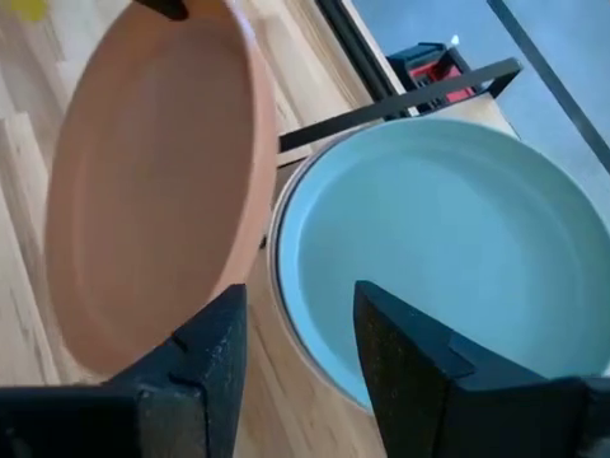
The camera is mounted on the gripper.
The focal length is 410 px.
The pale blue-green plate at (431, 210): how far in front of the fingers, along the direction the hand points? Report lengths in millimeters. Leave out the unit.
154

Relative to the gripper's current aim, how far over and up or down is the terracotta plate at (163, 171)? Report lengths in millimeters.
62 to the left / 10 up

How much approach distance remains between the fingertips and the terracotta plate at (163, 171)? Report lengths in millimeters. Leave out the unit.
110

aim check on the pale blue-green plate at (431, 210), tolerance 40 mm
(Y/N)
N

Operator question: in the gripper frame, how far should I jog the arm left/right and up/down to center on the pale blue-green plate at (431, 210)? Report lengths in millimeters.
96 to the right / 25 down

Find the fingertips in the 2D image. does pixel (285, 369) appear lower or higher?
lower

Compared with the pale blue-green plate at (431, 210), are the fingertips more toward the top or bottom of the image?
bottom

